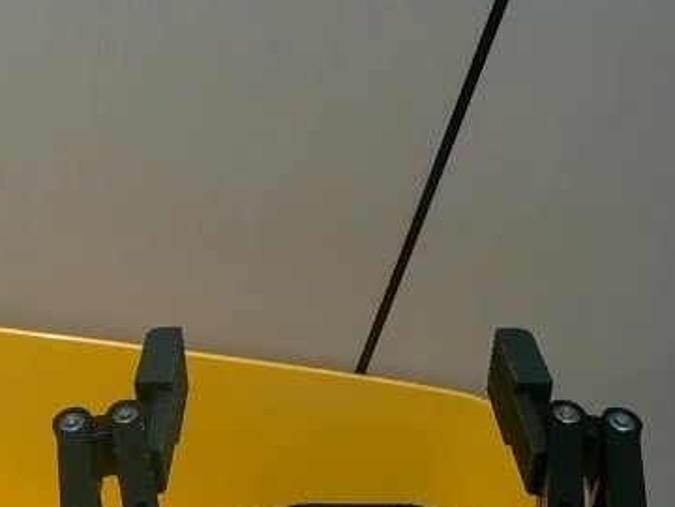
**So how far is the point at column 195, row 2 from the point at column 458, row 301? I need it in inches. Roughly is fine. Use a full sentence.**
Going straight from the point at column 195, row 2 to the point at column 458, row 301 covers 6 in.

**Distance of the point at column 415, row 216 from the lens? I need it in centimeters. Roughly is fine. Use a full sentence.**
The estimated depth of the point at column 415, row 216 from the camera is 25 cm.

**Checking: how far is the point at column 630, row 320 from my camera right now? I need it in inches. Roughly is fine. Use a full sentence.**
From the lens, the point at column 630, row 320 is about 11 in away.

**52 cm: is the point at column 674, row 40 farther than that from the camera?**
no

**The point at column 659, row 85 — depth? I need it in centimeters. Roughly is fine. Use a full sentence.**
Measured from the camera, the point at column 659, row 85 is 22 cm away.

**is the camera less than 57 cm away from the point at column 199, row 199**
yes

